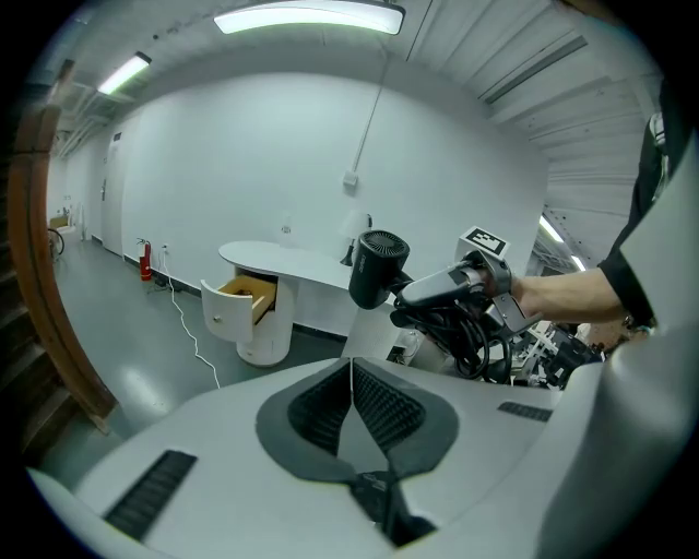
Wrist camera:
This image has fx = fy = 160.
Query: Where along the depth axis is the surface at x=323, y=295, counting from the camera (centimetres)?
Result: 129.9 centimetres
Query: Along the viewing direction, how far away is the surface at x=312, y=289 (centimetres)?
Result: 128.6 centimetres
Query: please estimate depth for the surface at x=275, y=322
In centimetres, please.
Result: 88.5 centimetres
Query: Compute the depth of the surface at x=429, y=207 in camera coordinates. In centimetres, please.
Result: 110.6 centimetres
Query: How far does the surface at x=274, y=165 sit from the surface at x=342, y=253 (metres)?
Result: 0.837 metres
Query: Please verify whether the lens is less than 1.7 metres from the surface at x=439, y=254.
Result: yes
